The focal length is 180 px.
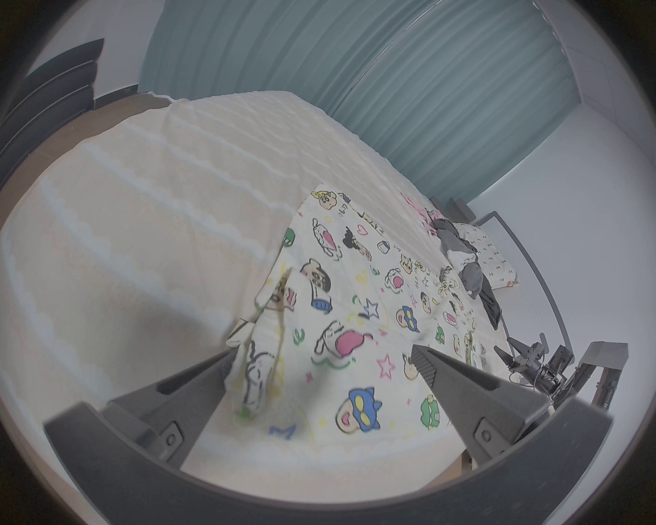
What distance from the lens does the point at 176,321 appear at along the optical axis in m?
0.095

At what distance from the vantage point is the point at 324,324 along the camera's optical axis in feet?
0.476

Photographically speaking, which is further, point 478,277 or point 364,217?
point 478,277

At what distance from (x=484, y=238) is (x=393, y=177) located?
1.175 m

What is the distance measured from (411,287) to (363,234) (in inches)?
5.33

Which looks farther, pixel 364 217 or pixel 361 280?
pixel 364 217

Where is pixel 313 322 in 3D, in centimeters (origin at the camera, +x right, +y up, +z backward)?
(-1.1, -4.9, -14.0)

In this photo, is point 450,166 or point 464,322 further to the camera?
point 450,166

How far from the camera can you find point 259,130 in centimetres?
31.1

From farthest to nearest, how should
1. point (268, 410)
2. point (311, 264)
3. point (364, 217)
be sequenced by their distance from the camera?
1. point (364, 217)
2. point (311, 264)
3. point (268, 410)

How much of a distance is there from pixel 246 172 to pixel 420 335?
349mm

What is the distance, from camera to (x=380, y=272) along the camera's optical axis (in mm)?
271

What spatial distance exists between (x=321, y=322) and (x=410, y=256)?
0.286 metres

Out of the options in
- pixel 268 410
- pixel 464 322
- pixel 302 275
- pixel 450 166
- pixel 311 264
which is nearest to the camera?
pixel 268 410

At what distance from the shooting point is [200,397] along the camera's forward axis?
1.96 inches

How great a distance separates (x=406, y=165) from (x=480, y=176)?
35.20 inches

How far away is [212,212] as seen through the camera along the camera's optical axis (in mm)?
156

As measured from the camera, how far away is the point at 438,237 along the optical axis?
2.043 feet

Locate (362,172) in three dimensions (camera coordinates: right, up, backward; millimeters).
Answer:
(114, 291, -529)

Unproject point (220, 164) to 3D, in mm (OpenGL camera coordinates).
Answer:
(-141, 130, -196)

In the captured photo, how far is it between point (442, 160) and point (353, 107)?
0.913 metres

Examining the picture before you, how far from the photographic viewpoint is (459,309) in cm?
41.7

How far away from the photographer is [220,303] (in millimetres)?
121
